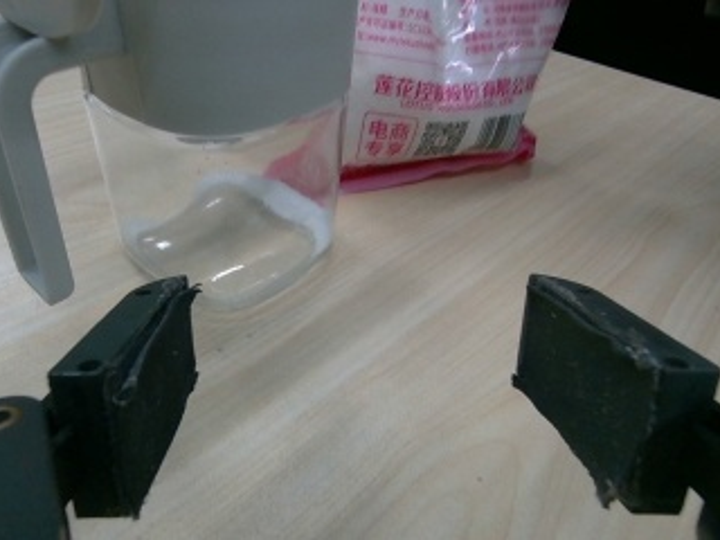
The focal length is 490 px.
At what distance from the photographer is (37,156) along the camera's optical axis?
11.1 centimetres

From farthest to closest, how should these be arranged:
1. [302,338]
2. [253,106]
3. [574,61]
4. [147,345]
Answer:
1. [574,61]
2. [302,338]
3. [253,106]
4. [147,345]

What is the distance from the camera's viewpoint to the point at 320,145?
151mm

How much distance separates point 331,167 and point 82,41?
0.272ft

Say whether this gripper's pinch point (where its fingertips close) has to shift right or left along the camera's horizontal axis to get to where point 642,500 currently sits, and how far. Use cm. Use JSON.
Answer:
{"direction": "right", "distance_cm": 4.0}

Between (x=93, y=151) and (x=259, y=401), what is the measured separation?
6.95 inches

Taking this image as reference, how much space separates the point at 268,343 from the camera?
162mm

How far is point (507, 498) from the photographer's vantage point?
13.3cm

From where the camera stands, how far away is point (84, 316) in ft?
0.53

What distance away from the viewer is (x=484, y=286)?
19.8cm

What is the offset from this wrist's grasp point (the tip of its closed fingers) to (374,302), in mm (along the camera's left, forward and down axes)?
(-5, 70, 5)

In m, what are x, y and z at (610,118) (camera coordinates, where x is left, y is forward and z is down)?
(-0.168, 0.343, -0.103)

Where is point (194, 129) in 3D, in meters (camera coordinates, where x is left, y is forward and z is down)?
(0.043, 0.123, -0.036)

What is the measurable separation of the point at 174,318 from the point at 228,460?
6.4cm

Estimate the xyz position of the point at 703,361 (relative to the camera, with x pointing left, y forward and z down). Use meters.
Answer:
(-0.046, 0.070, 0.012)

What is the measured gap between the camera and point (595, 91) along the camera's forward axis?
378mm

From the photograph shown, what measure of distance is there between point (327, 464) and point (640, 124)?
320 millimetres

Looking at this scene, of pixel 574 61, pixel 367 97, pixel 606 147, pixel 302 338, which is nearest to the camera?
pixel 302 338

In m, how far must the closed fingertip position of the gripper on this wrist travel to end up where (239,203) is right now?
0.06

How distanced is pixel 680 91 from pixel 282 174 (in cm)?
38.1

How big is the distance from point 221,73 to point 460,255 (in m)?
0.13

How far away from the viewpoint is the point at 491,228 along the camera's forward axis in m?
0.23

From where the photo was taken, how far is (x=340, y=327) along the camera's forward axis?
0.17 meters

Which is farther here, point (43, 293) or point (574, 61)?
point (574, 61)

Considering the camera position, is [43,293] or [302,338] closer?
[43,293]

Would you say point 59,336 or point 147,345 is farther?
point 59,336

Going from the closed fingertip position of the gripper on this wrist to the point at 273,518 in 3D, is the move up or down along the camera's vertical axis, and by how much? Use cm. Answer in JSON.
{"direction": "down", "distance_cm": 5.5}
